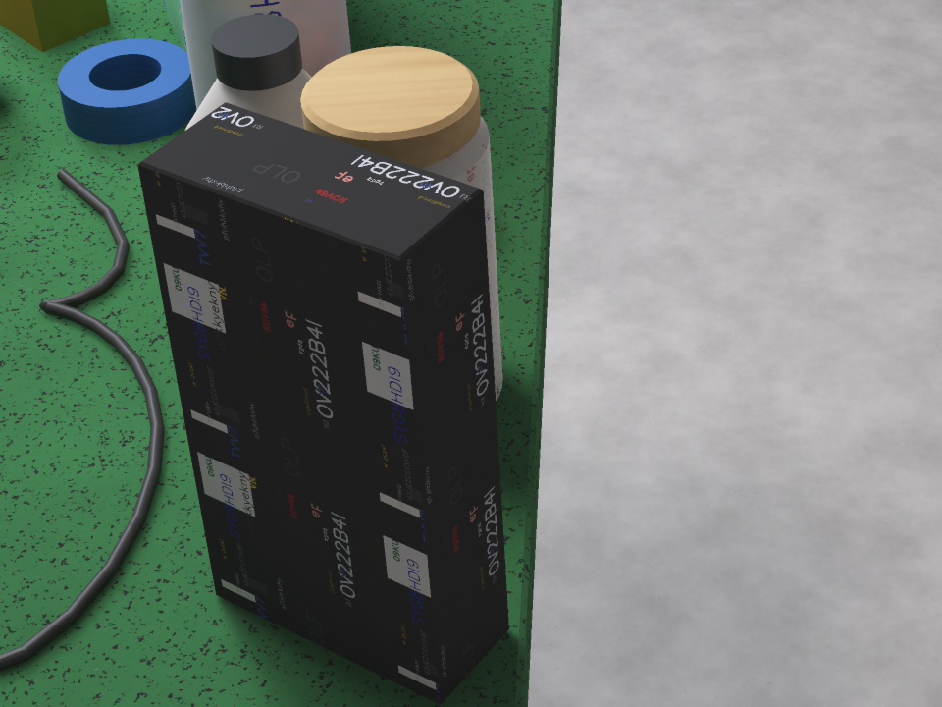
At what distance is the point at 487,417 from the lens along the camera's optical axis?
58.7 centimetres

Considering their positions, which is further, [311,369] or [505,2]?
[505,2]

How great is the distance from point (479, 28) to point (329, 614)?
0.399 metres

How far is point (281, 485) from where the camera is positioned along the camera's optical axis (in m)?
0.608

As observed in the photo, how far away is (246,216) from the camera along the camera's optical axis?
0.546 meters

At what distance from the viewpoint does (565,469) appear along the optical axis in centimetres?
179.0

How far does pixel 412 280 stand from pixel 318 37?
0.298 meters

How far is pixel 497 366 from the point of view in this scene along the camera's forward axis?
28.36 inches

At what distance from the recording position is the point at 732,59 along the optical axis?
2.331m

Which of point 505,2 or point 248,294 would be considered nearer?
point 248,294

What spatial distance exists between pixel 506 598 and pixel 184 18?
29.8cm

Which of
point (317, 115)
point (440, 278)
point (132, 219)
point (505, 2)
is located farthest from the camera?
point (505, 2)

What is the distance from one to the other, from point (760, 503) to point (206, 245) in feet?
4.043

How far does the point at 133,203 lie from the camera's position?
0.851m

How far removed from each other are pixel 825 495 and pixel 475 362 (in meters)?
1.220

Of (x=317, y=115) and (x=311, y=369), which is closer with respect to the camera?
(x=311, y=369)

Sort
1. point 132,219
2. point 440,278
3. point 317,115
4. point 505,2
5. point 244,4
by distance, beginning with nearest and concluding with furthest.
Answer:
point 440,278, point 317,115, point 244,4, point 132,219, point 505,2

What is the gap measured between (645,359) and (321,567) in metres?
1.305

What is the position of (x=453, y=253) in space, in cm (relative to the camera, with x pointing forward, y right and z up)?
(54.1, -0.5, 2.6)

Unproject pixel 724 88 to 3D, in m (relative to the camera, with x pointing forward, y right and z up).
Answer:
(2.281, 0.284, 0.296)

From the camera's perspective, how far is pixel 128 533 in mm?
684

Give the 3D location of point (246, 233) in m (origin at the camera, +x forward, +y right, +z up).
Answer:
(0.550, -0.061, 0.032)

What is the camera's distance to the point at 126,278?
0.809 meters
